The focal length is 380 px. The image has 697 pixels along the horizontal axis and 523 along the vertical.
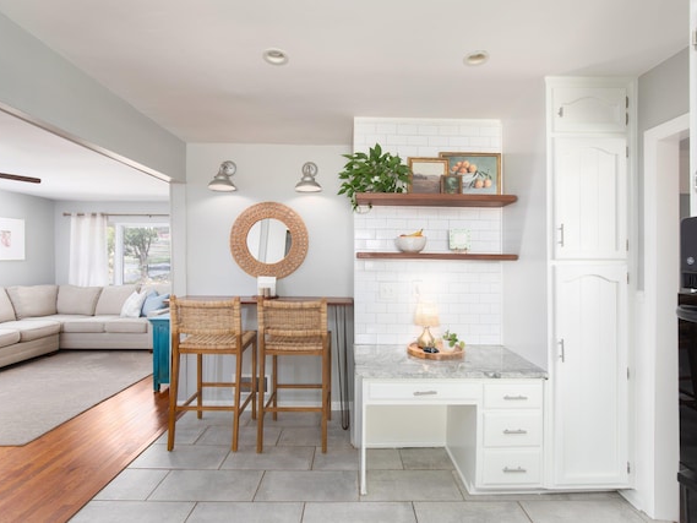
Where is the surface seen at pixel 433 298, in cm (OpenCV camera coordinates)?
(63, 27, 278)

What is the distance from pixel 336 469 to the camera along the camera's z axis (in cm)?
247

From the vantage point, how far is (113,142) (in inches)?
96.6

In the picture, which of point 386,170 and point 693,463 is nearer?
point 693,463

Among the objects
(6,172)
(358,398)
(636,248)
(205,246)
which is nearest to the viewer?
(636,248)

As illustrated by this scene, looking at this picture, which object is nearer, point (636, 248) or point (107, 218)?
point (636, 248)

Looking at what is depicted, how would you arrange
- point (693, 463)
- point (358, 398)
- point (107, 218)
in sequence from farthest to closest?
1. point (107, 218)
2. point (358, 398)
3. point (693, 463)

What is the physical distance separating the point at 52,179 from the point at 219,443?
4411 mm

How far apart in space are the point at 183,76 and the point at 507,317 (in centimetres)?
261

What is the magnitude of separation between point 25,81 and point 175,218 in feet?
5.95

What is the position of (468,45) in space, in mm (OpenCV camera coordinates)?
(590, -1058, 1831)

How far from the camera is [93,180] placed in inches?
199

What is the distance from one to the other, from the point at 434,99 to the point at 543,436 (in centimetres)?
216

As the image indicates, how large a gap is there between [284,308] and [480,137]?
1.92 m

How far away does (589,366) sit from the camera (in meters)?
2.13

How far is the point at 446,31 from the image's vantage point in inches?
67.4

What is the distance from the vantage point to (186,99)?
2513 mm

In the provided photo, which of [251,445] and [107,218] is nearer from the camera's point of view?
[251,445]

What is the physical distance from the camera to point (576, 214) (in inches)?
83.4

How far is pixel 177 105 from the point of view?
2.62m

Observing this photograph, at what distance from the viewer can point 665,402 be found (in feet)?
6.51

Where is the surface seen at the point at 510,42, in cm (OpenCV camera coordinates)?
(78, -106, 180)

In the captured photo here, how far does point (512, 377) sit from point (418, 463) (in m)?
0.96
